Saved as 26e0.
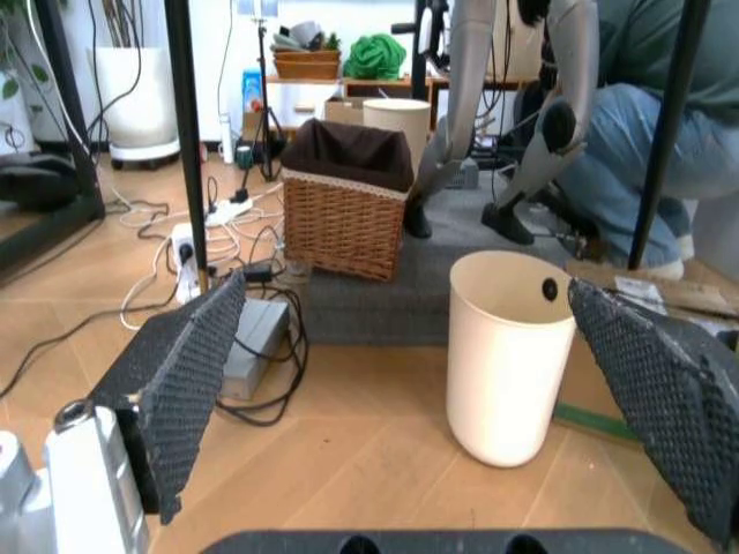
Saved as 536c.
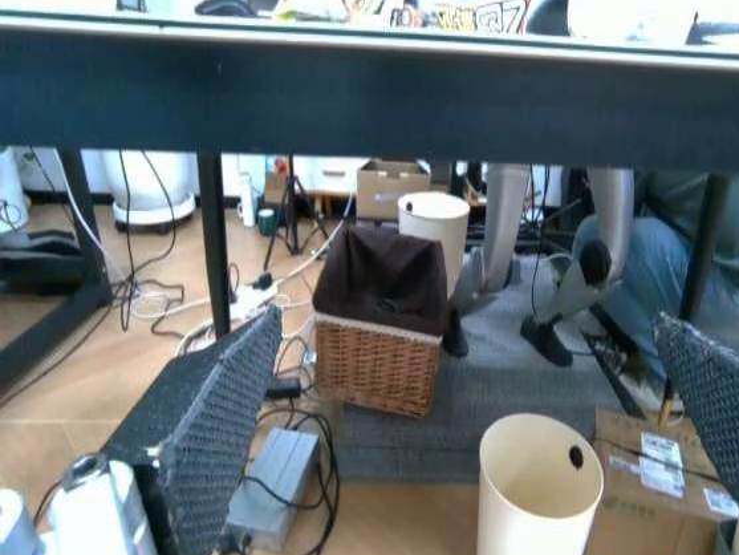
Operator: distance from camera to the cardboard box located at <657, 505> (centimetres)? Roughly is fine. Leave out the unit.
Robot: 82
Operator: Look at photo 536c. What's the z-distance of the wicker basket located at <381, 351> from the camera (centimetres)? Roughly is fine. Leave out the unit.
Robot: 105
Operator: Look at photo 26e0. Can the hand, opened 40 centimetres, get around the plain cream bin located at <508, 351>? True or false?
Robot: True.
